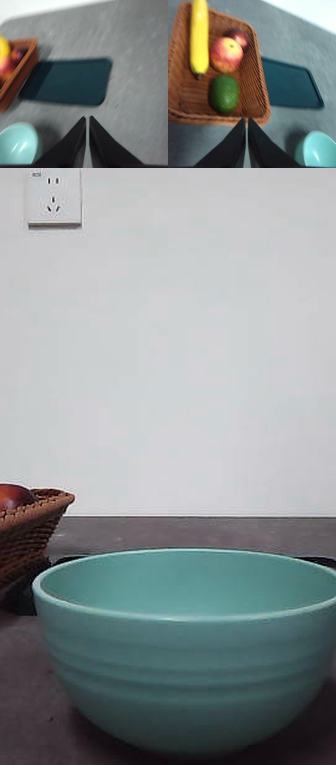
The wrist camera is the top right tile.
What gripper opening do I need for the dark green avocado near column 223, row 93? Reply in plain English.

I'd put it at 5.8cm.

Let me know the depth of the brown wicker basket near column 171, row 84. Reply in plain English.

The brown wicker basket near column 171, row 84 sits about 25.7cm away.

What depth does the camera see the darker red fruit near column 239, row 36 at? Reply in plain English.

Roughly 36.6cm from the viewpoint.

